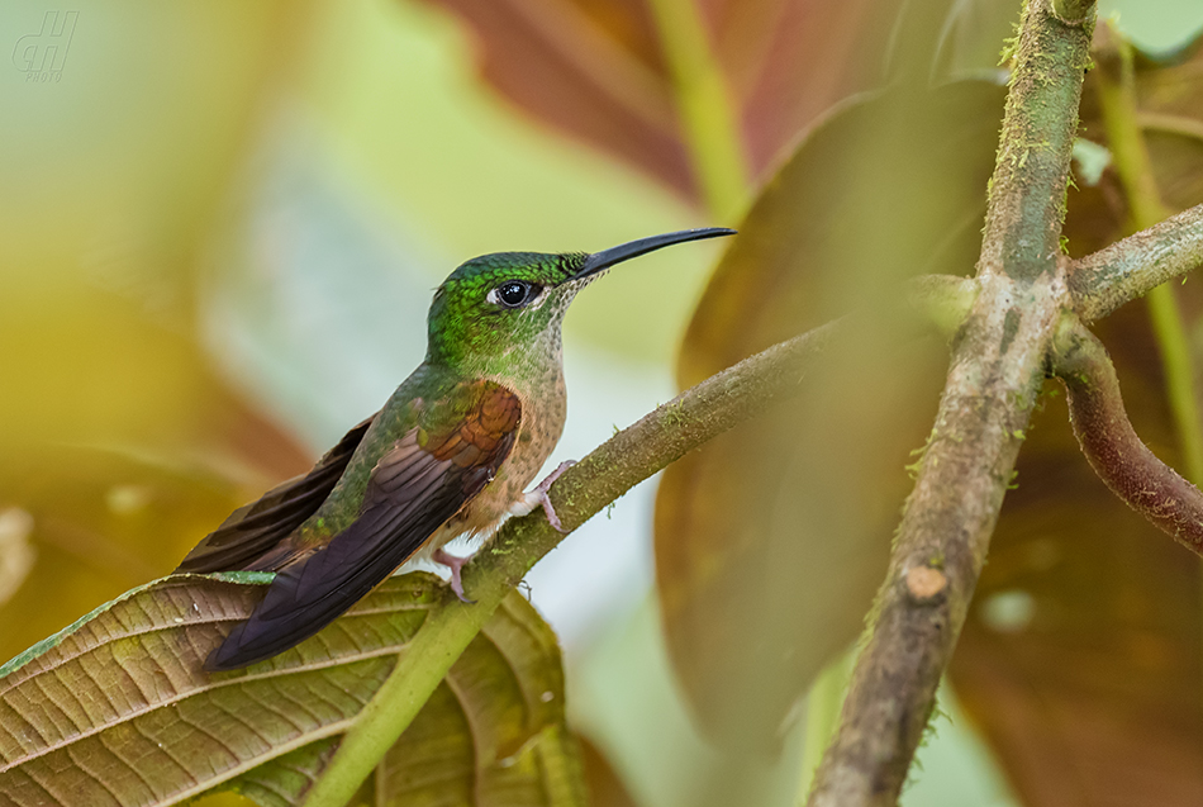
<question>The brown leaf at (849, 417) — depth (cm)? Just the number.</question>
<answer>28</answer>
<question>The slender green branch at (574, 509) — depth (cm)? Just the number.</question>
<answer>22</answer>
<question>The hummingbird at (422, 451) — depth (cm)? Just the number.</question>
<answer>27</answer>
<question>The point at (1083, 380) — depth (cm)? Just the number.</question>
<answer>21</answer>
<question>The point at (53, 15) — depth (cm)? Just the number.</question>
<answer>41</answer>
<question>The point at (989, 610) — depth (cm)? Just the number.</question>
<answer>33</answer>
